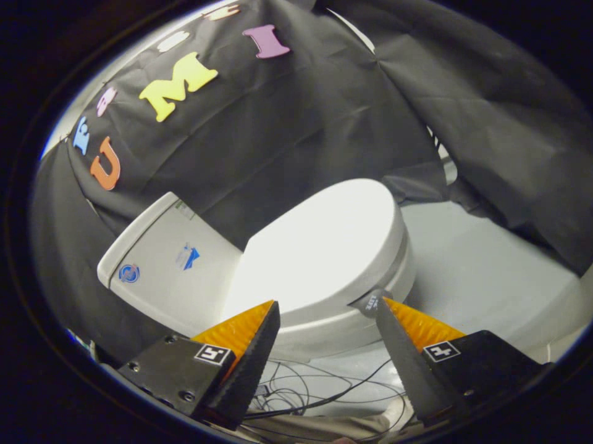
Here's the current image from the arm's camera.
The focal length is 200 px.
> which is nearer, pixel (x=472, y=237) or pixel (x=425, y=129)
Reply in plain English.
Going with pixel (x=472, y=237).
> Looking at this photo, what's the depth of pixel (x=343, y=93)? Reply in plain English.
Roughly 74.8 centimetres.
> Camera distance of pixel (x=217, y=201)? Reply in plain English.
The camera is 109.4 centimetres from pixel (x=217, y=201).
> What's the z-distance of pixel (x=331, y=182) from the camera? Reply in plain English.
I'd estimate 108.0 centimetres.
> distance pixel (x=425, y=129) and pixel (x=365, y=103)
Reply in plain English.
About 32.8 centimetres.
> Give me the direct distance from pixel (x=343, y=93) to pixel (x=472, y=237). Reply in plain English.
~94.5 centimetres
> What is the Euclidean distance between pixel (x=331, y=182) and pixel (x=217, y=201)? Reply in plain English.
Straight line: 66.5 centimetres.
